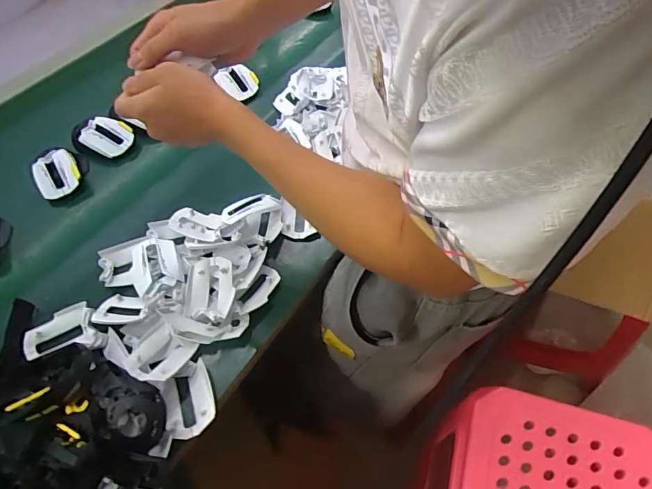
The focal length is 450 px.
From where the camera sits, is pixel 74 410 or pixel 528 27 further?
pixel 74 410

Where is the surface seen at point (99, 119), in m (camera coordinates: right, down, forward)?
(-0.361, -0.199, 0.711)

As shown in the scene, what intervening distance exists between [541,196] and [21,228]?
0.73m

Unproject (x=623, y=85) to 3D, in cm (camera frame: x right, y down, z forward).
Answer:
(9.2, -4.9, 13.8)

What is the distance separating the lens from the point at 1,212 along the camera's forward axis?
2.196 feet

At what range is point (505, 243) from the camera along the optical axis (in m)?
0.22

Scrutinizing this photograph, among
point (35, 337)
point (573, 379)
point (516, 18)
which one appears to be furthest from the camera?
point (573, 379)

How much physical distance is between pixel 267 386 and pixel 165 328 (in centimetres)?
23.3

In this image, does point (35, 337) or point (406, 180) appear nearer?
point (406, 180)

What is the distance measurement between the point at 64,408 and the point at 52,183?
348 mm

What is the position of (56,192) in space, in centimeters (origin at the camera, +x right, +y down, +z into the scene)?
(-38.8, -7.6, 64.4)

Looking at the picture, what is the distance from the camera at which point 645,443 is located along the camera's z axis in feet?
2.14

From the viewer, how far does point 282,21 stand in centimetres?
42.3

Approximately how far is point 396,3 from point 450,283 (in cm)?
19.4

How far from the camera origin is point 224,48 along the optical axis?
423mm

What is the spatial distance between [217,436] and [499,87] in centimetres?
56.1

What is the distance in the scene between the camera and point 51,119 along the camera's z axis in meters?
0.89

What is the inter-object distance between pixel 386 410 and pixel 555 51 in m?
0.65

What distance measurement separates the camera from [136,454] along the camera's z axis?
412mm

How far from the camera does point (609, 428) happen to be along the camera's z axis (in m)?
0.67

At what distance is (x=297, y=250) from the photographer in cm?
59.3

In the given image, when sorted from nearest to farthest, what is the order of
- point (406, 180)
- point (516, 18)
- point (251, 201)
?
point (516, 18), point (406, 180), point (251, 201)
